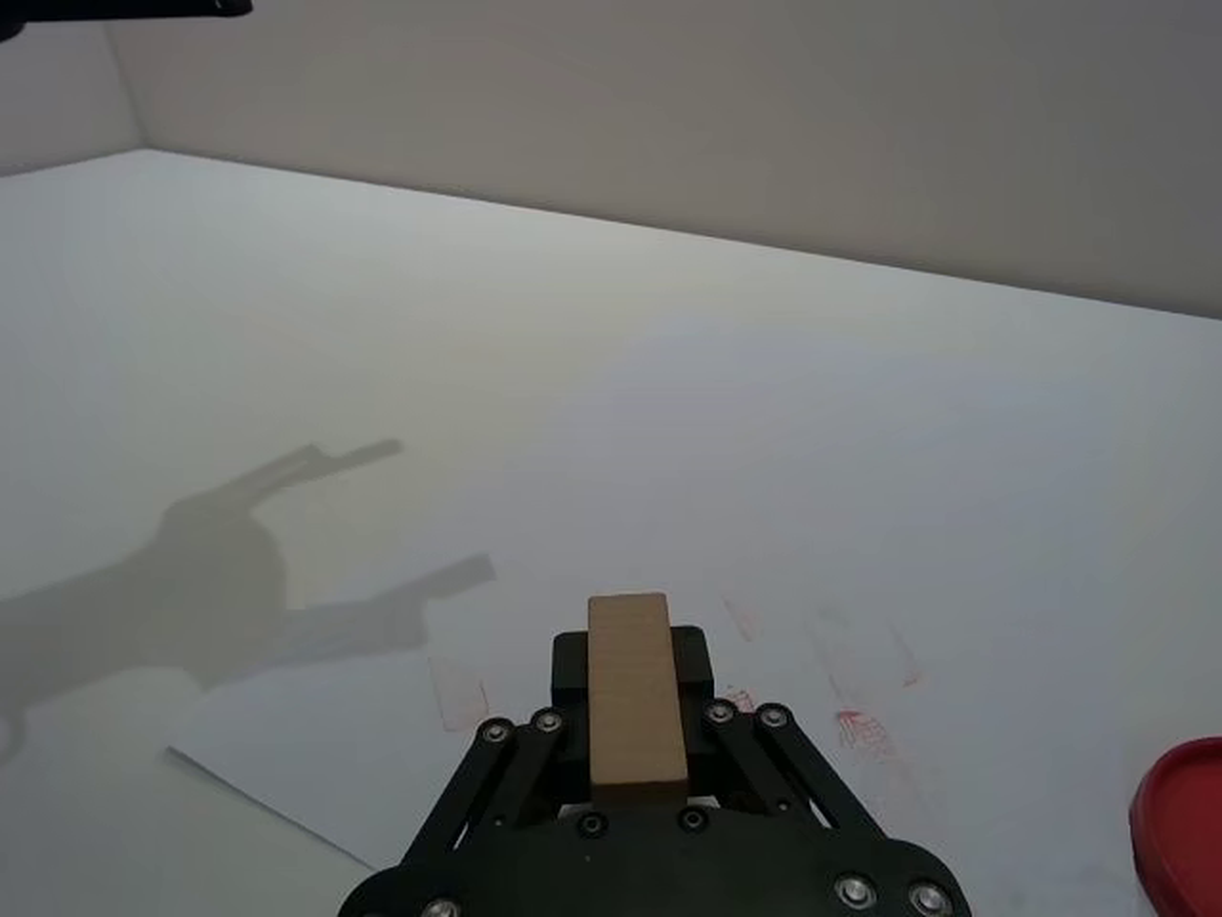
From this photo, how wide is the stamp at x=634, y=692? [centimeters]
1.7 centimeters
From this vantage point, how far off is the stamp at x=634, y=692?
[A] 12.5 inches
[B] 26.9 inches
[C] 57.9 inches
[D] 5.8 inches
D
